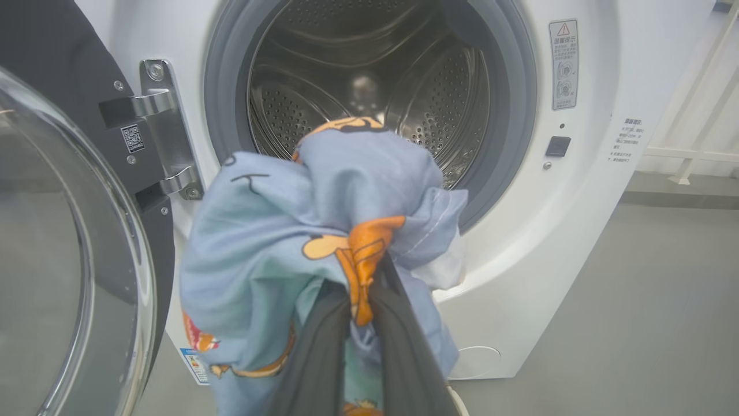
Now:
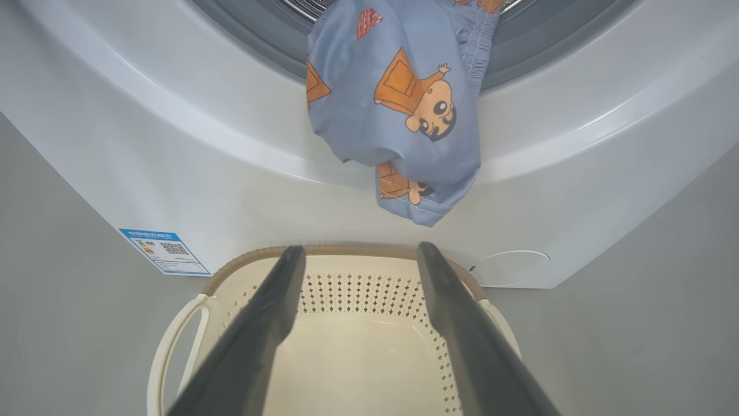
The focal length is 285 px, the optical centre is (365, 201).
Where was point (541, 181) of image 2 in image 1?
[469, 297]
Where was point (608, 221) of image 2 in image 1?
[526, 319]
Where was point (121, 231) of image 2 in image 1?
[179, 348]
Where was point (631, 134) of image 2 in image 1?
[511, 268]
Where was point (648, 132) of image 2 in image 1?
[520, 265]
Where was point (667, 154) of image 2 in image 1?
[539, 276]
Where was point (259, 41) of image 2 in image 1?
hidden
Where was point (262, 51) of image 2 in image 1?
hidden
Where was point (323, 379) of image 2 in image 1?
out of view
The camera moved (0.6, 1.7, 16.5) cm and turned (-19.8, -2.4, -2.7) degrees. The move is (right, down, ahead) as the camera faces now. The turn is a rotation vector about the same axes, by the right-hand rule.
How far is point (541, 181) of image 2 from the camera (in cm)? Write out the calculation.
In image 1: (469, 297)
Lens distortion: small
With the camera's turn undone = (469, 297) rotated by (19.8, 2.4, 2.7) degrees = (474, 201)
Parallax in x = 474 − 541 = -67 px
Pixels from centre = 474 − 365 = 109 px
Depth = (focal length × move right − pixels from centre × move ahead) ÷ parallax = (285 × 0.6 − 109 × 16.5) ÷ (-67) = (171 − 1798.5) ÷ (-67) = -1627.5 ÷ (-67) = 24.3 cm
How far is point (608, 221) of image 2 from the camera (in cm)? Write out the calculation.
In image 1: (526, 319)
Lens distortion: too large to triangulate
Estimated depth ≈ 28.4 cm
